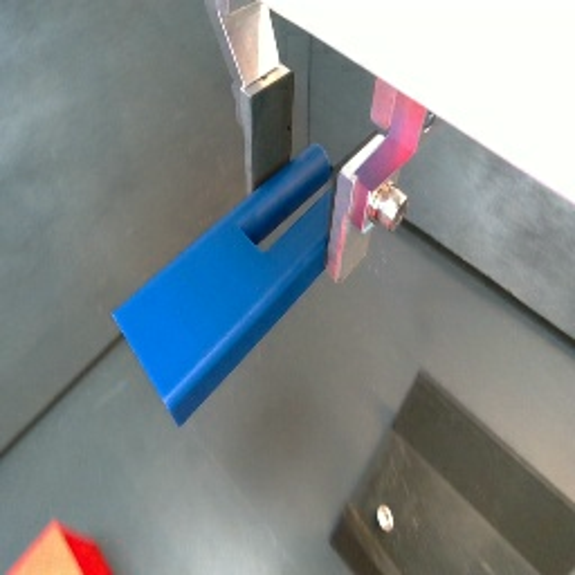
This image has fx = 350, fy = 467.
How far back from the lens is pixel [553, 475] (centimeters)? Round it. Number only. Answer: 25
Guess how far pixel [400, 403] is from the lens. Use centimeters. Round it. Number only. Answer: 28
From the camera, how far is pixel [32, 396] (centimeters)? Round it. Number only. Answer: 27
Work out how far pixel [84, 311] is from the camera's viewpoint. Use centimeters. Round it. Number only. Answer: 29
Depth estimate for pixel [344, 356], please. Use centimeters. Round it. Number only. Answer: 30
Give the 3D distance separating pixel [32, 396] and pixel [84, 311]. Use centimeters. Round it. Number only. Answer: 6
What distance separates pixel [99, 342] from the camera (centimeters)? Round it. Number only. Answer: 29
